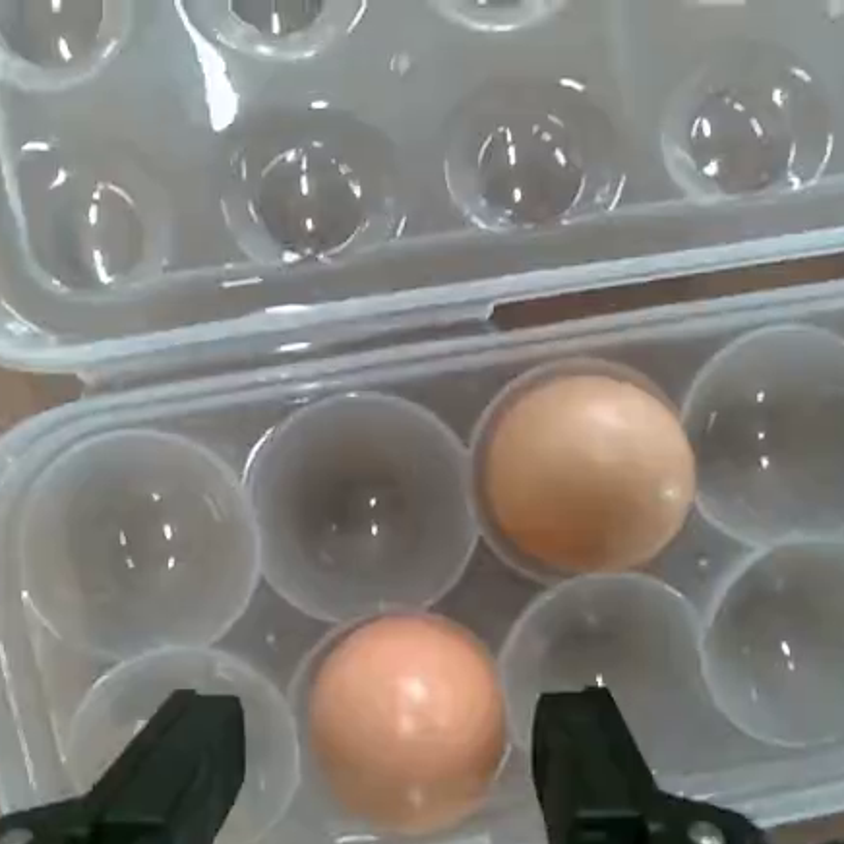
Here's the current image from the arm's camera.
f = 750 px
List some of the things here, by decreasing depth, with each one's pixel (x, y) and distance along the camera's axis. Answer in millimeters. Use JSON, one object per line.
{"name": "brown egg", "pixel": [589, 471], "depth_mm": 146}
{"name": "brown egg", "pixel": [407, 728], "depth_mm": 142}

